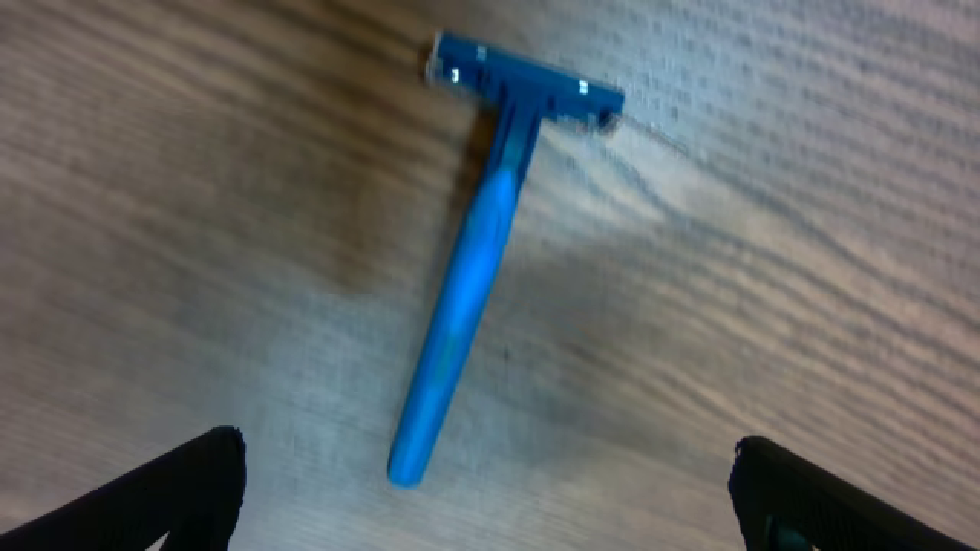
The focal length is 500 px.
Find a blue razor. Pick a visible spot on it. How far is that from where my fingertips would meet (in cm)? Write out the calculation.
Where the fingertips would meet: at (486, 452), depth ≈ 9.5 cm
Blue razor: at (532, 92), depth ≈ 10.7 cm
Ahead = object depth − fingertip depth = 10.7 − 9.5 = 1.2 cm
Right of the fingertips ≈ 1.0 cm
Down from the fingertips ≈ -7.3 cm
Distance = √(ahead² + right² + down²) = √(1.2² + 1.0² + (-7.3)²) = 7.5 cm
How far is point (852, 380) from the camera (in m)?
0.143
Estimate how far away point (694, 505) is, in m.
0.156
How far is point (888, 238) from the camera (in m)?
0.130
